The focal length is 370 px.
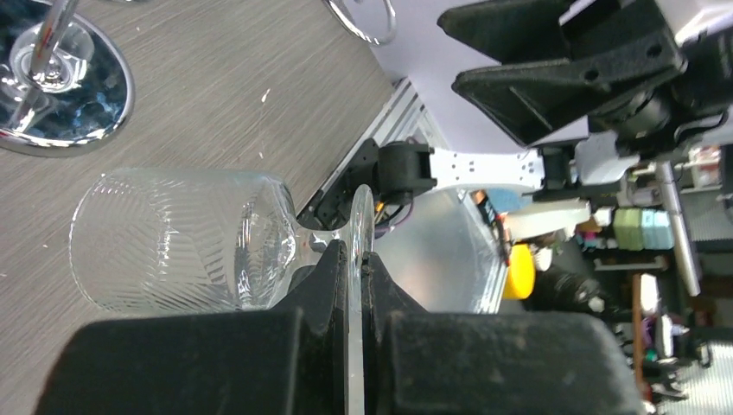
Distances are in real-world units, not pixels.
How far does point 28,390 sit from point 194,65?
504 mm

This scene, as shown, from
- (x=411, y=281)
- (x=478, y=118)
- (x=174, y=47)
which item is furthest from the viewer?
(x=478, y=118)

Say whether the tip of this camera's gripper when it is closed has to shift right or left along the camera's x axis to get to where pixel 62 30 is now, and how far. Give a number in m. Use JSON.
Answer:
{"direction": "left", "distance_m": 0.198}

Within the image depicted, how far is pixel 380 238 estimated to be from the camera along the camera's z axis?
2.177 ft

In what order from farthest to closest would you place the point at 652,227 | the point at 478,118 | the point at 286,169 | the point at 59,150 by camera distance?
the point at 652,227 → the point at 478,118 → the point at 286,169 → the point at 59,150

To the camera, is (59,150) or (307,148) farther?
(307,148)

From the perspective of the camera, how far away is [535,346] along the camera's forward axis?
3.2cm

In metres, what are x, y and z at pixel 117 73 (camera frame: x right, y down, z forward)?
(-0.252, -0.136, 0.374)

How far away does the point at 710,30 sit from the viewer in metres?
0.254

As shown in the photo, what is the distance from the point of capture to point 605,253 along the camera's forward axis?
12.347 feet

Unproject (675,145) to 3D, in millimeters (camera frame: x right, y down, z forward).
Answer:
(266, -54, 318)

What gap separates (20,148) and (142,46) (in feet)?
0.550

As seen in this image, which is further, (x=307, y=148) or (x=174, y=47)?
(x=307, y=148)

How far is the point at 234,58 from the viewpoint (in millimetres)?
501

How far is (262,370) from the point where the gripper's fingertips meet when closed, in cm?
11.4

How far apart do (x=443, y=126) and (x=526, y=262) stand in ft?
5.480

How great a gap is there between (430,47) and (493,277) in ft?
1.910

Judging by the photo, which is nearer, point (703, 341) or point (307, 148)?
point (307, 148)

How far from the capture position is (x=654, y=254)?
348.2cm

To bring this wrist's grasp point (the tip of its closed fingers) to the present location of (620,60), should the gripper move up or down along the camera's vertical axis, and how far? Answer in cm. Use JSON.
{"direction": "up", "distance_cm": 10.5}

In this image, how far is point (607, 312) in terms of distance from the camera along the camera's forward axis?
3.096m

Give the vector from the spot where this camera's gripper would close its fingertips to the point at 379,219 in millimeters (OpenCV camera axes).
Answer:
(27, 1, 514)

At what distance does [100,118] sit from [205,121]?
11.7 centimetres

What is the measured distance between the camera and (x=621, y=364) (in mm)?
32

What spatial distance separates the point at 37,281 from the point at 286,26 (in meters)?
0.461

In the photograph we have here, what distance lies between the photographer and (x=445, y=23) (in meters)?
0.263

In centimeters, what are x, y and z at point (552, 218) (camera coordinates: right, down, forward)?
(50.3, 2.7, 100.4)
